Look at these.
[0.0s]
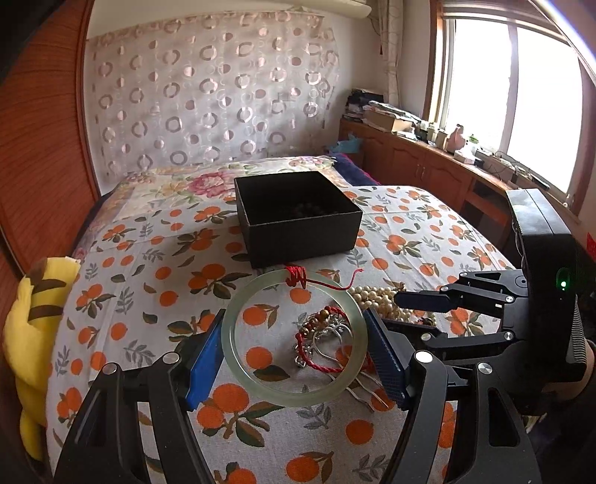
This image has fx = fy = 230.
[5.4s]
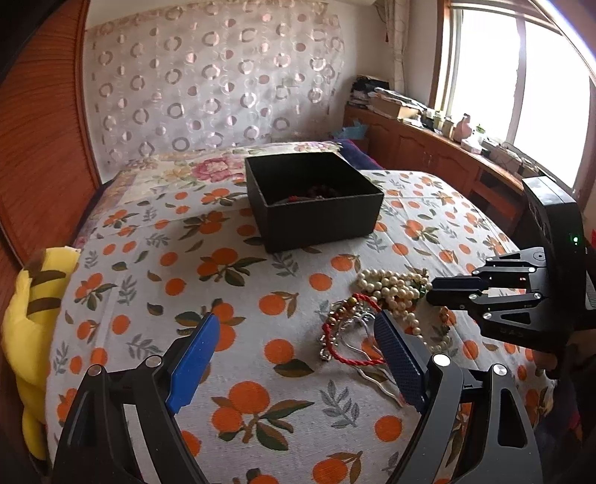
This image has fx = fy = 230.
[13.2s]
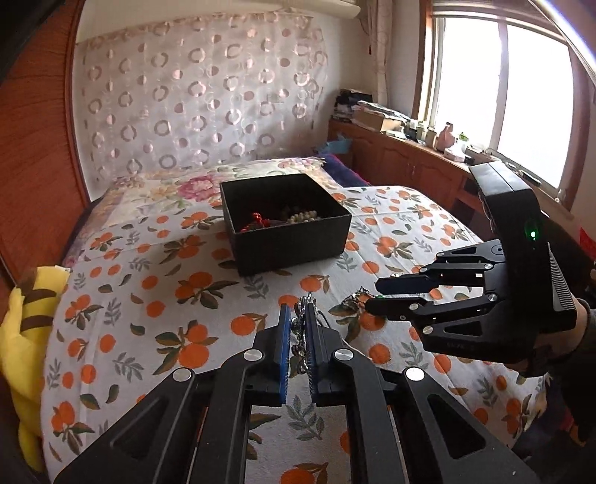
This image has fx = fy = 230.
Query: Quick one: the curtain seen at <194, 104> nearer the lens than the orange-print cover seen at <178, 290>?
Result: no
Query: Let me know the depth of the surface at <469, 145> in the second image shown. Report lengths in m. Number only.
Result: 1.007
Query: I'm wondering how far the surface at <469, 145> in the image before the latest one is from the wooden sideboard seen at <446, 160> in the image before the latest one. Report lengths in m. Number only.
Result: 0.201
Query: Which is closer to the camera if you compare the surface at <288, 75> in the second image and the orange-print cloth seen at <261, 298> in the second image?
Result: orange-print cloth seen at <261, 298> in the second image
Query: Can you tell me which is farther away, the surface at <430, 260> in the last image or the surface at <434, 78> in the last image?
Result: surface at <434, 78> in the last image
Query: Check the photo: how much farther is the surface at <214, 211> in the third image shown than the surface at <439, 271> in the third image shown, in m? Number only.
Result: 0.162
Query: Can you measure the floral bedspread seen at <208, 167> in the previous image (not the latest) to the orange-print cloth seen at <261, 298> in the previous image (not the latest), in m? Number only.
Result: 1.065
